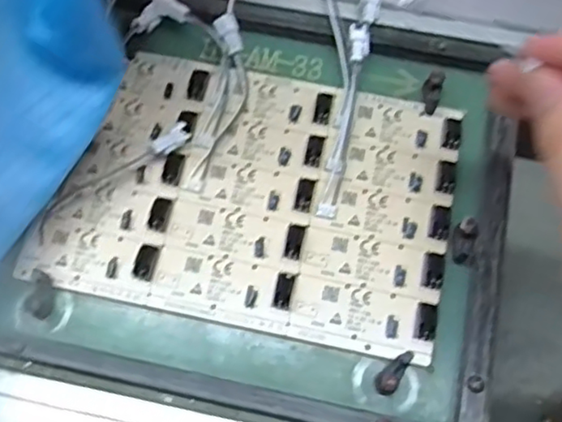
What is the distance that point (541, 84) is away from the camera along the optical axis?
21.3cm

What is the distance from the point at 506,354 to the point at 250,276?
18.4 centimetres

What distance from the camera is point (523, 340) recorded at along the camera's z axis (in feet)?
1.242

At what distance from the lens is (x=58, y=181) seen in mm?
264

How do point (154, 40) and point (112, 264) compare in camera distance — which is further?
point (154, 40)

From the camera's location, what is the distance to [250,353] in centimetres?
27.5

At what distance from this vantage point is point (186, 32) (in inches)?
12.95

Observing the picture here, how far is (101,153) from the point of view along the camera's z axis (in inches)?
12.10

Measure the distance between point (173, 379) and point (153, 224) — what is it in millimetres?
74

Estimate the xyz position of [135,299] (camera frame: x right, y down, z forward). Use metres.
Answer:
(-0.067, 0.041, 0.282)

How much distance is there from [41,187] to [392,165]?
164 millimetres

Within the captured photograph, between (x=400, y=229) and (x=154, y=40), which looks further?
(x=154, y=40)

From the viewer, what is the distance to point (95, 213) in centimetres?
29.6

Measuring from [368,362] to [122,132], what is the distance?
16.4 cm

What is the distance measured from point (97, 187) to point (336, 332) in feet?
0.440

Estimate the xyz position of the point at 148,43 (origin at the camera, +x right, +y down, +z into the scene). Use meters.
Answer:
(-0.069, -0.088, 0.326)

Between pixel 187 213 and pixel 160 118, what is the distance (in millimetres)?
55

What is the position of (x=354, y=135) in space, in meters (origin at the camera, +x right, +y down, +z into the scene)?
(0.037, -0.038, 0.313)

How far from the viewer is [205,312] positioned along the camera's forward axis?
0.920 feet

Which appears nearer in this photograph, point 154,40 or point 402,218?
point 402,218

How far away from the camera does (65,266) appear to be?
0.286 meters
